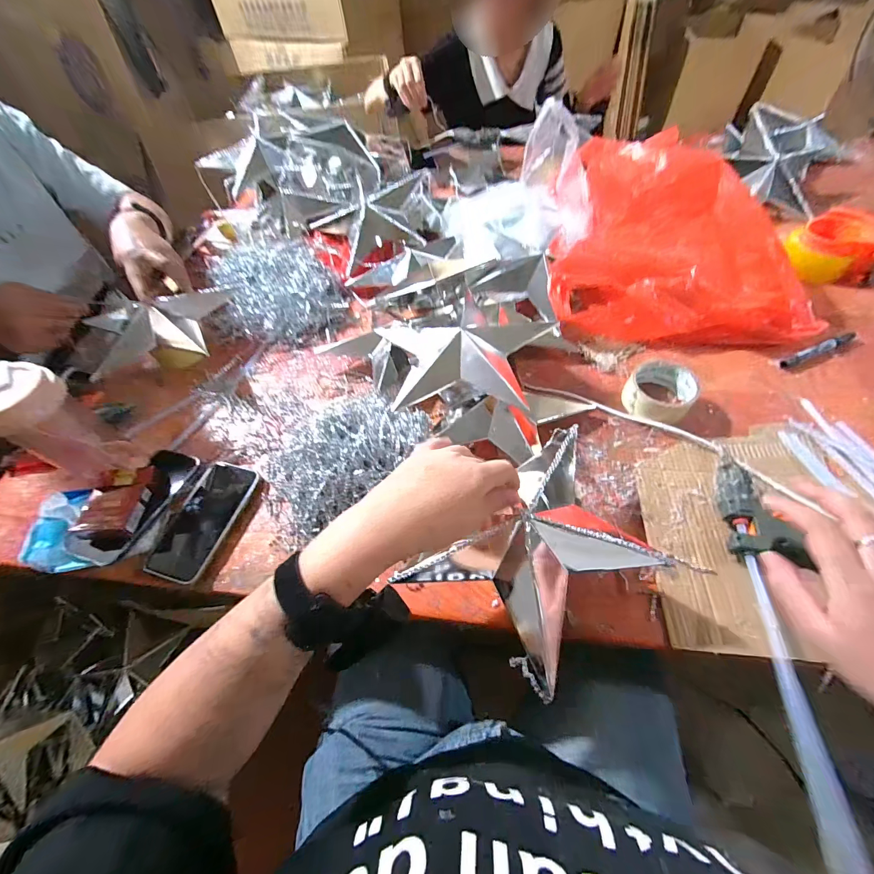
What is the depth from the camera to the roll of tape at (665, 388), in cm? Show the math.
Edges: (621, 392), (700, 392)
Real span across the line of sight ≈ 10.9 cm
Span in pixels = 700 − 621 = 79 px
Focal length ≈ 370 px
Distance = focal length × real span / span in pixels = 370 × 10.9 / 79 = 51.1 cm
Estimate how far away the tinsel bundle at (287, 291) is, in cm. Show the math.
Edges: (215, 287), (343, 287)
Real span across the line of sight ≈ 25.3 cm
Span in pixels = 343 − 215 = 128 px
Distance = focal length × real span / span in pixels = 370 × 25.3 / 128 = 73.1 cm
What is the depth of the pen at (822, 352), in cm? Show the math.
Edges: (780, 369), (856, 335)
Real span across the line of sight ≈ 12.4 cm
Span in pixels = √((856 − 780)² + (369 − 335)²) = 83 px
Distance = focal length × real span / span in pixels = 370 × 12.4 / 83 = 55.3 cm
